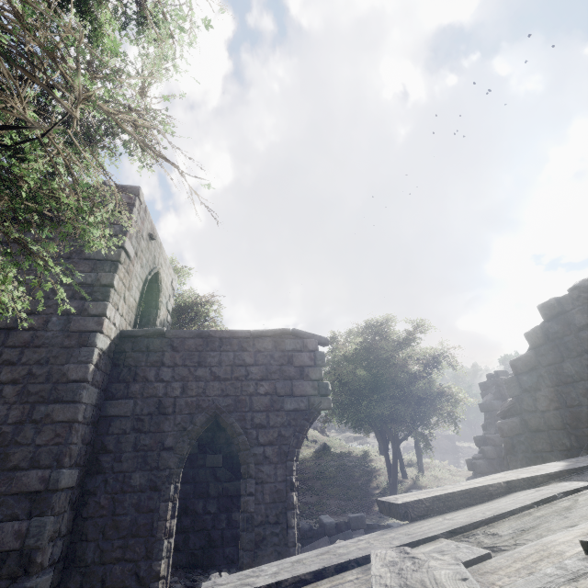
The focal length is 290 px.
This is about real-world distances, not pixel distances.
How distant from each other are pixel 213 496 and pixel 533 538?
988 cm

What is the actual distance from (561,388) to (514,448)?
2085 millimetres

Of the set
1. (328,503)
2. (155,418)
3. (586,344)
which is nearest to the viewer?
(586,344)

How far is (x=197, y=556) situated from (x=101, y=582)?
3288 mm

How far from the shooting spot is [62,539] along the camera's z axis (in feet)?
19.7

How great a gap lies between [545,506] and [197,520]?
9.84m

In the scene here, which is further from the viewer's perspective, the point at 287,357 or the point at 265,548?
the point at 287,357

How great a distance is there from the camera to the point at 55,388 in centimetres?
656

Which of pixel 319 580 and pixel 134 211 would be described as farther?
pixel 134 211

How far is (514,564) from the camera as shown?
1474 millimetres

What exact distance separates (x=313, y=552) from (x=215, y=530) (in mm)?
8917

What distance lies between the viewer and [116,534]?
641cm

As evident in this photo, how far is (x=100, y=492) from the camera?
6.70 metres

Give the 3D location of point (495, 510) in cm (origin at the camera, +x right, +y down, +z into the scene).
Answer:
(157, 169, 229)

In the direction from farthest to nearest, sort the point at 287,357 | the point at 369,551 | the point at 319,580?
the point at 287,357, the point at 369,551, the point at 319,580

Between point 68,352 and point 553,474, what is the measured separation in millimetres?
8872

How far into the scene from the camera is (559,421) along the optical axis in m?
6.20

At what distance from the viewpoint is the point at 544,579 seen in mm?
1092

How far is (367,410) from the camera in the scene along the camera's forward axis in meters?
15.6

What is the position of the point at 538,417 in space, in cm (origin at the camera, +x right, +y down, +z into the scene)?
(553, 279, 664)

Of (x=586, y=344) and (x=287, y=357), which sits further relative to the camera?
(x=287, y=357)

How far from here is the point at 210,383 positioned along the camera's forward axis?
8133 millimetres

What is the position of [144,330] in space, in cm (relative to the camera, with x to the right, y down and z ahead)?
(-432, 105, 852)
